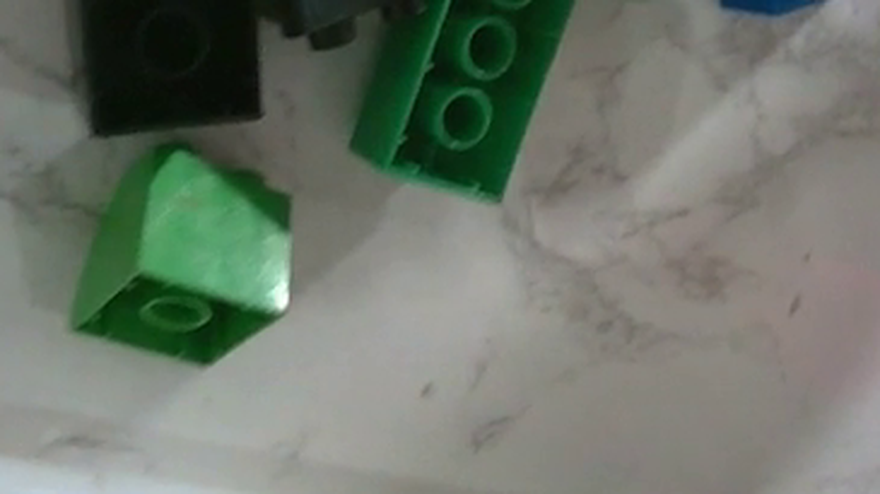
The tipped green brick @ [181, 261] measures 40 millimeters across.
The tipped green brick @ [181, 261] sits 174 millimeters from the camera.
